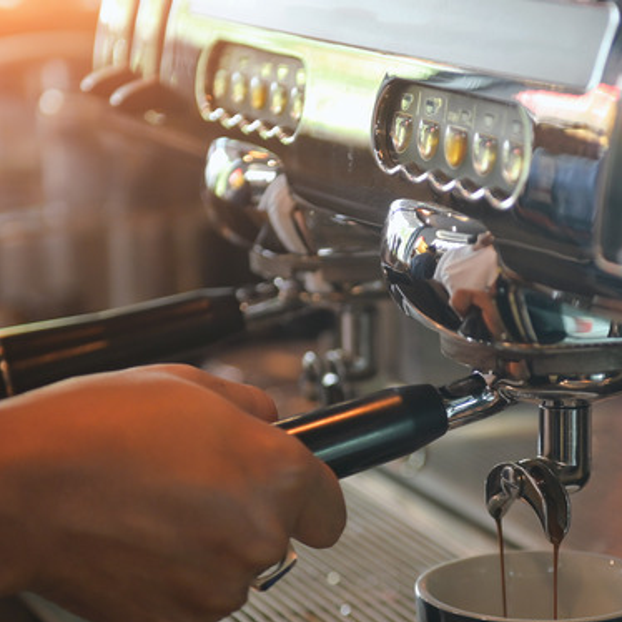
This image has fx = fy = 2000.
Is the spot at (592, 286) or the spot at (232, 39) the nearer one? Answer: spot at (592, 286)
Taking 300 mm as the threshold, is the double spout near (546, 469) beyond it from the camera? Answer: yes
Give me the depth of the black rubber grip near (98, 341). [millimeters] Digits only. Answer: 820
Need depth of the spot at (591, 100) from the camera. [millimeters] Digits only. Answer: 635
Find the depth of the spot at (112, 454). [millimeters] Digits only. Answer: 648
